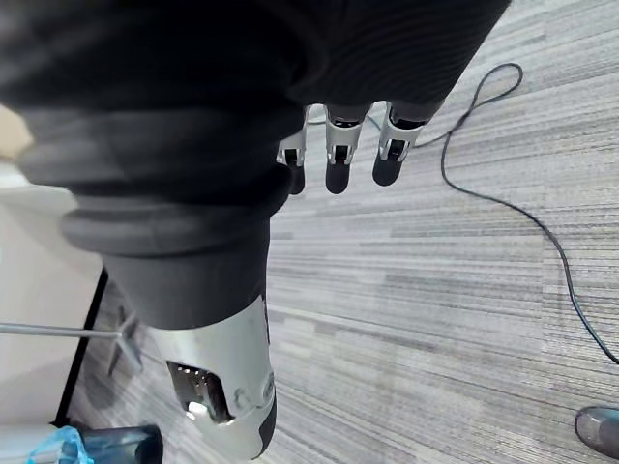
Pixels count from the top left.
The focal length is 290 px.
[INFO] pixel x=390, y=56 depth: 2.4 inches
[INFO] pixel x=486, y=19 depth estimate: 2.3 inches
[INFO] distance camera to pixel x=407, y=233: 26.5 inches
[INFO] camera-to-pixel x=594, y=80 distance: 20.8 inches
